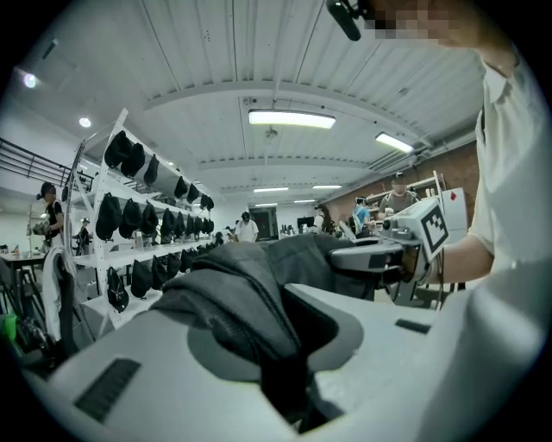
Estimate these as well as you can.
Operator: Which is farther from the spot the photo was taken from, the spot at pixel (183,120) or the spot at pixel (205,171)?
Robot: The spot at pixel (205,171)
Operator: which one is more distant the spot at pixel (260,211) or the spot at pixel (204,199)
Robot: The spot at pixel (260,211)
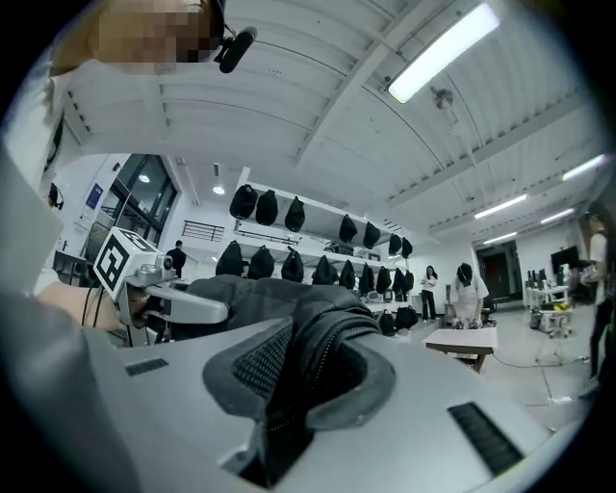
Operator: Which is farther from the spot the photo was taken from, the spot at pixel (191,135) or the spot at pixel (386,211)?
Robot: The spot at pixel (386,211)
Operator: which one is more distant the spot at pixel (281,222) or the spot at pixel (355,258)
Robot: The spot at pixel (281,222)
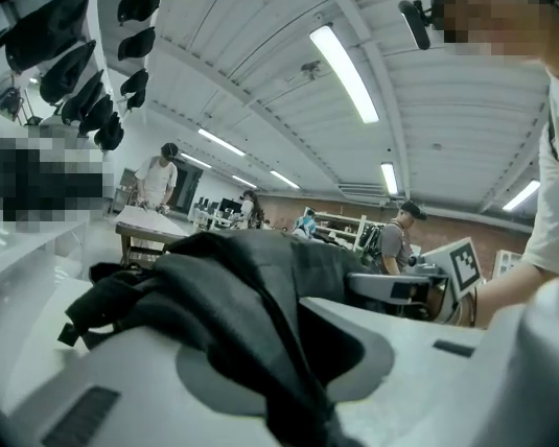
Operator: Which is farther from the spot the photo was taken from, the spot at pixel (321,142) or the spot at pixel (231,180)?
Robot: The spot at pixel (231,180)
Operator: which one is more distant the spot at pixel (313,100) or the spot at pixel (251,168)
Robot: The spot at pixel (251,168)
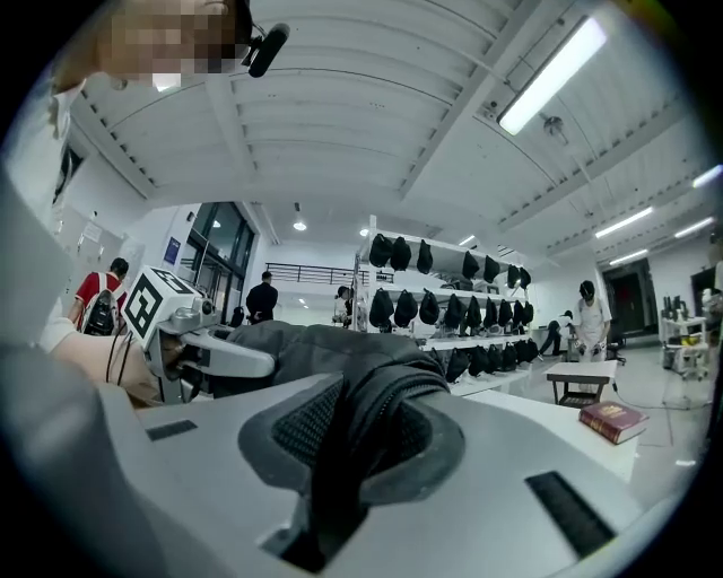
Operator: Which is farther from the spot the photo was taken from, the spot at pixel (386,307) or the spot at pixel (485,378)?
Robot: The spot at pixel (485,378)
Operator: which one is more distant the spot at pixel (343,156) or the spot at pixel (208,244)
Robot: The spot at pixel (208,244)
